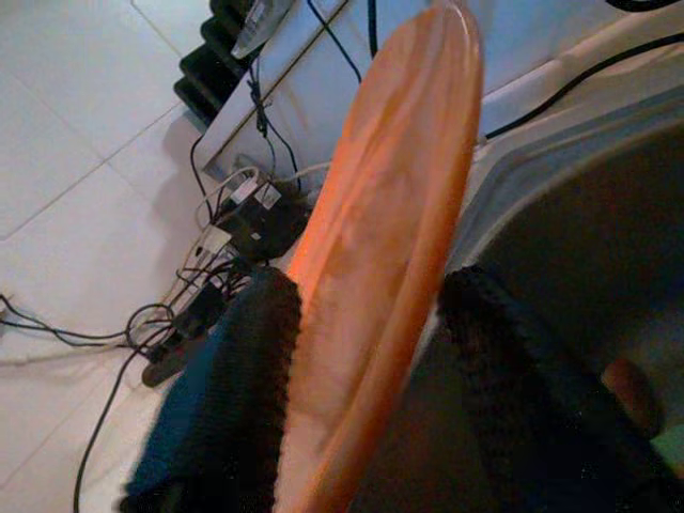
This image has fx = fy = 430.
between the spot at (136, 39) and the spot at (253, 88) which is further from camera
spot at (136, 39)
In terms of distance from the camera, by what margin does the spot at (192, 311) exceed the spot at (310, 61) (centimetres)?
10.6
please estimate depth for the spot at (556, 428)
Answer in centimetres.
6.3
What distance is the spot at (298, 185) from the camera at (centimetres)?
73.4
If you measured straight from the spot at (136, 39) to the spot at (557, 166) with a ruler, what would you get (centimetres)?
85.5
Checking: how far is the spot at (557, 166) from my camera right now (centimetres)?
32.2
